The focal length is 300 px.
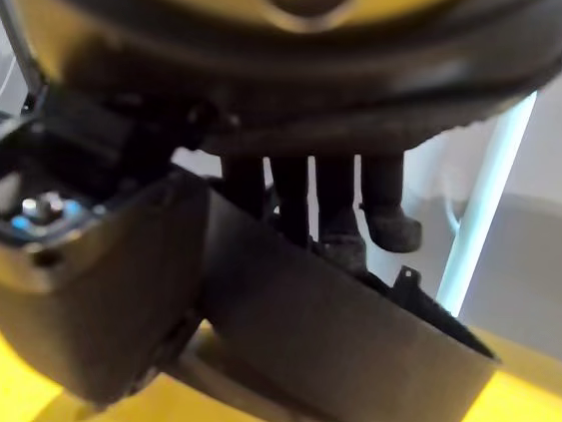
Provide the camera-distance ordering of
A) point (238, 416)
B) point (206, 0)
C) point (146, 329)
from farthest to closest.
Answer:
point (238, 416) → point (146, 329) → point (206, 0)

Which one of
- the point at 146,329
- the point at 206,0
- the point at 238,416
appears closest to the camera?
the point at 206,0

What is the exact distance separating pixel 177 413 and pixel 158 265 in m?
0.10

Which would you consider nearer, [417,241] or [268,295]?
[268,295]

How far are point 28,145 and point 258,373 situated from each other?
0.08 m

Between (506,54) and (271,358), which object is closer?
(506,54)

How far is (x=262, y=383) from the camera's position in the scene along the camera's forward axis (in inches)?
3.30

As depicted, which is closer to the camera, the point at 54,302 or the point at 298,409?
the point at 54,302

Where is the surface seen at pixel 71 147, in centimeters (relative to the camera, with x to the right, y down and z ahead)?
(-3.8, -1.2, 5.5)

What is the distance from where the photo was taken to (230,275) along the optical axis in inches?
3.08

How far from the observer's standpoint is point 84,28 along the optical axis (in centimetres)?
4.8

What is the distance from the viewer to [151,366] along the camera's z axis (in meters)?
0.07

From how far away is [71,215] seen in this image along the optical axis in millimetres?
51

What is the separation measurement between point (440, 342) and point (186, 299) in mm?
69

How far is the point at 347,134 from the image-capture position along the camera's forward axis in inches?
2.54

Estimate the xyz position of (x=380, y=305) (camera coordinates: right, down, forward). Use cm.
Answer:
(2.6, 2.5, 7.9)

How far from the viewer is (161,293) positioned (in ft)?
0.22

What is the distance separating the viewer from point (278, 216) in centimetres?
11.5

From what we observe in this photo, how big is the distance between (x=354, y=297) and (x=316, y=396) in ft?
0.10

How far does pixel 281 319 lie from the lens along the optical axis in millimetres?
78

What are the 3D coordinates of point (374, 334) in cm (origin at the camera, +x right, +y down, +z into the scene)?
(2.5, 3.3, 8.0)

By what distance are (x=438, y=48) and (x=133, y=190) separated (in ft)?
0.19

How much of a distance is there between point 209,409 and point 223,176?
0.10 m
